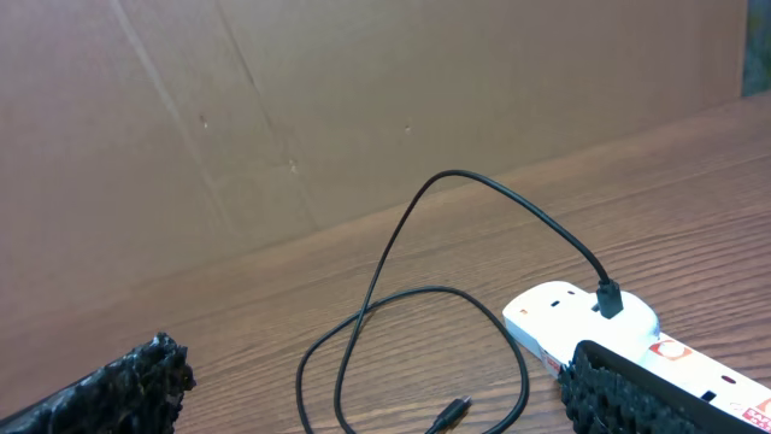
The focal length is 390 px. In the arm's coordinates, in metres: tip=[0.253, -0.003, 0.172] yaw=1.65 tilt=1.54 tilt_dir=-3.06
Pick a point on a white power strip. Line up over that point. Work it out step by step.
White power strip: pixel (552, 317)
Spot straight below the gripper: below the image
Gap right in the image ≈ 0.079 m
Gap up in the image ≈ 0.155 m
Image right, in the arm's axes = (cos(yaw), sin(yaw)) = (cos(1.65), sin(1.65)) = (-0.079, 0.997)
Image up, in the arm's axes = (-sin(yaw), cos(yaw)) = (-0.997, -0.079)
Move = gap right × image right + gap up × image up = 0.079 × (-0.079, 0.997) + 0.155 × (-0.997, -0.079) = (-0.161, 0.067) m
Target = tip + move = (0.253, -0.003) + (-0.161, 0.067) = (0.092, 0.064) m
Length of the move = √((-0.161)² + 0.067²) = 0.174 m
Lined up before the move (within 0.02 m)? 0.174 ≥ 0.02, so no
